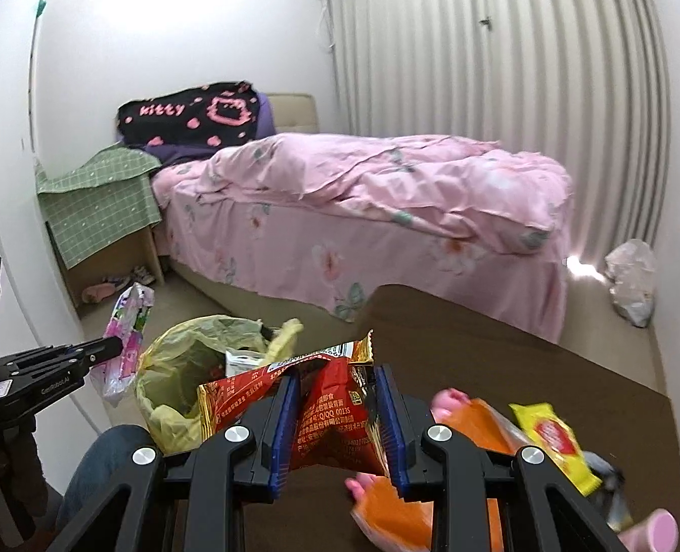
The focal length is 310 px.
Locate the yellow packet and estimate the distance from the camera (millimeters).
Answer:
(556,437), 233 millimeters

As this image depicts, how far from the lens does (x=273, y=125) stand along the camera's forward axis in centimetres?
208.4

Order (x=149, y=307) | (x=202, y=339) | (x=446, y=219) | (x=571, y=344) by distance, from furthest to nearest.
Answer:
(x=571, y=344), (x=446, y=219), (x=202, y=339), (x=149, y=307)

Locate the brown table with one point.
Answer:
[512,362]

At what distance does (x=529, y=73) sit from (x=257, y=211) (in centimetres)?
202.3

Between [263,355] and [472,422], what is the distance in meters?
0.292

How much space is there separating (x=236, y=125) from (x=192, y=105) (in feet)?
1.121

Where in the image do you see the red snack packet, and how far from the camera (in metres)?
[330,407], 0.095 metres

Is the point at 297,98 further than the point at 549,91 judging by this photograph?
Yes

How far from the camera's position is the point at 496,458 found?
6.5 cm

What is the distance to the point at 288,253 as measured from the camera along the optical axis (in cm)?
84.8

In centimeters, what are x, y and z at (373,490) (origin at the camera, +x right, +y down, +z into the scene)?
(2.5, 15.7, 19.0)

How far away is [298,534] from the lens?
177 millimetres

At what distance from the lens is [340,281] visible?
2.445 ft

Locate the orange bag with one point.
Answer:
(467,433)

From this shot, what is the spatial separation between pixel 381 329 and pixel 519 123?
2.092m

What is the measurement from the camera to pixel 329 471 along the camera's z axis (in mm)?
229

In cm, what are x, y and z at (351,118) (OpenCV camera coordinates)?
(10.3, -144.2, 260.5)

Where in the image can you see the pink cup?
[658, 538]

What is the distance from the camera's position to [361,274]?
690 mm

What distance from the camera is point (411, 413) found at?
0.272 ft

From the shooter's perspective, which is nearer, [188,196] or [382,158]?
[382,158]
